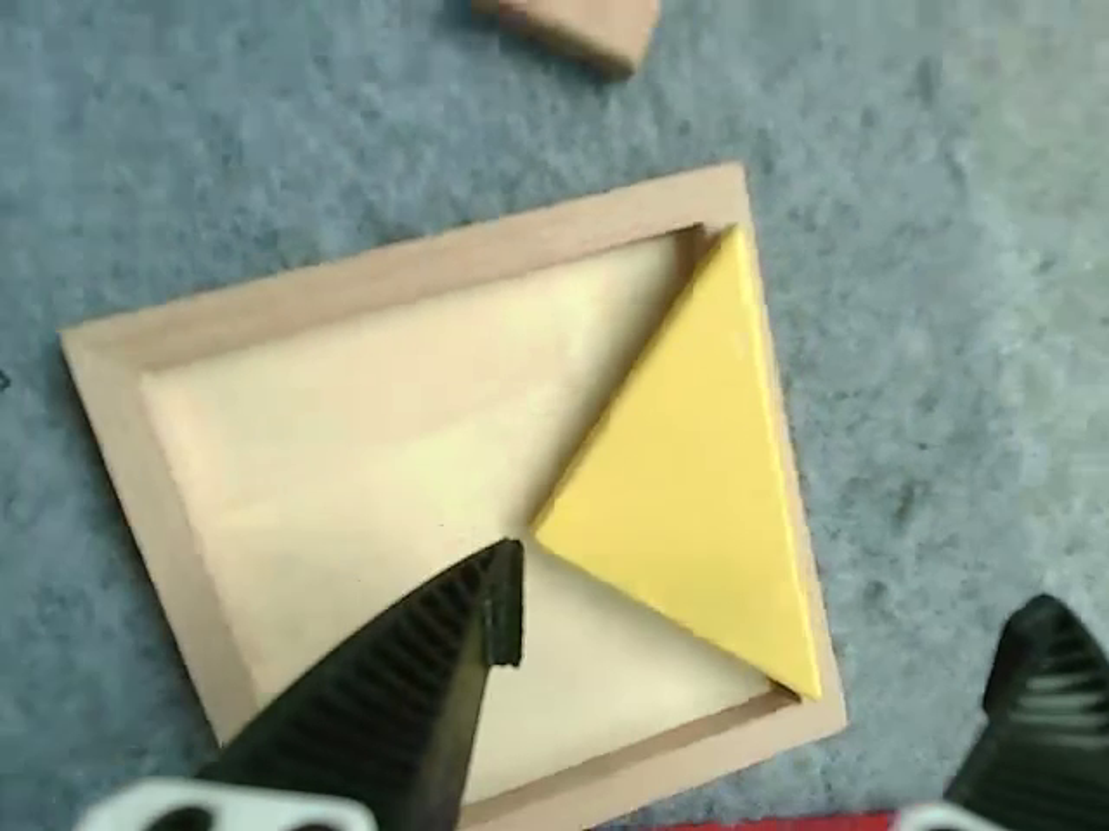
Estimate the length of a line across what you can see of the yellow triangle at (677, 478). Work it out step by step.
True size ≈ 4.6 cm
Edge pixels: (551, 497), (784, 462)
Apparent size = √((784 - 551)² + (497 - 462)²) = 236 px
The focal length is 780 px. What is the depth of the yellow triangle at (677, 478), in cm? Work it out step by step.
Distance from the camera = focal length × true size / apparent size = 780 × 4.6 / 236 = 15.2 cm
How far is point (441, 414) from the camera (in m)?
0.15
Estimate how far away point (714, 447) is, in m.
0.15
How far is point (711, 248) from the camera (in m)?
0.15
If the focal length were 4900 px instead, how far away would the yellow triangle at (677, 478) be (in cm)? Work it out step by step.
Distance from the camera = focal length × true size / apparent size = 4900 × 4.6 / 236 = 95.5 cm
